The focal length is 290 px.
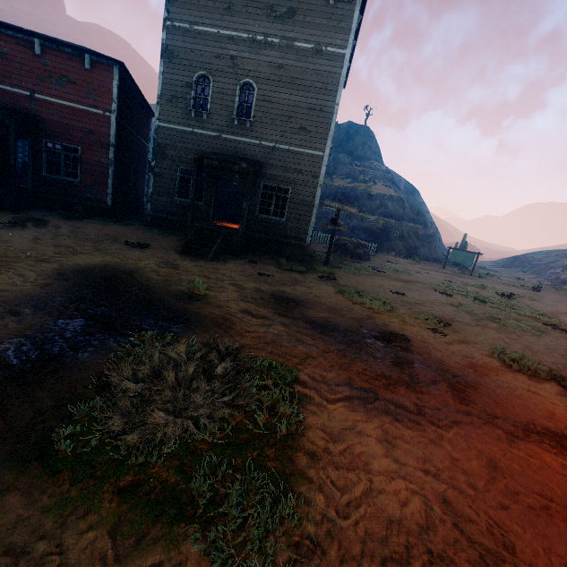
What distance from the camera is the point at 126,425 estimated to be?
8.26ft

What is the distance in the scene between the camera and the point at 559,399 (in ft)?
16.5

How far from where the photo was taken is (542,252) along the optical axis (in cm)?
5804

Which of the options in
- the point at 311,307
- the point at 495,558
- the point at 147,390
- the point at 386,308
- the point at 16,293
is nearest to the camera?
the point at 495,558

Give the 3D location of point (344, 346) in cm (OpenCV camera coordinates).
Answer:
(115, 119, 543)

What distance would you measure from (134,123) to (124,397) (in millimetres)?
18164

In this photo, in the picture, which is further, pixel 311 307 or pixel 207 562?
pixel 311 307

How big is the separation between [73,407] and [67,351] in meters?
1.19

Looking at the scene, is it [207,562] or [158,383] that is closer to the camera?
[207,562]

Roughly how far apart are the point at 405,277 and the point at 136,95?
17.7m

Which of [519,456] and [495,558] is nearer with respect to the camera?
[495,558]

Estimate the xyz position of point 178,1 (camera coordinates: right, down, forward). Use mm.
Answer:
(-4413, -11885, 12044)

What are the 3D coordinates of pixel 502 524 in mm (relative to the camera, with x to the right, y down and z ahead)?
(1858, 2040, 2437)

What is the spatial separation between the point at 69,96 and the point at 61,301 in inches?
494

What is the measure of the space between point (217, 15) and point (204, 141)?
4962mm

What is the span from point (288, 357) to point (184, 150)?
12.4m

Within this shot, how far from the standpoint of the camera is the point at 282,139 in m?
12.8

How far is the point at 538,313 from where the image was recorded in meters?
13.4

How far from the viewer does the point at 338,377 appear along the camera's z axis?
4.26 metres

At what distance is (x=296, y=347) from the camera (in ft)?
16.3

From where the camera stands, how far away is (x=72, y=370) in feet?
10.3

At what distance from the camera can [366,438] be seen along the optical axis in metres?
3.10

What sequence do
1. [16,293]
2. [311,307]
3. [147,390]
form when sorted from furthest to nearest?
1. [311,307]
2. [16,293]
3. [147,390]
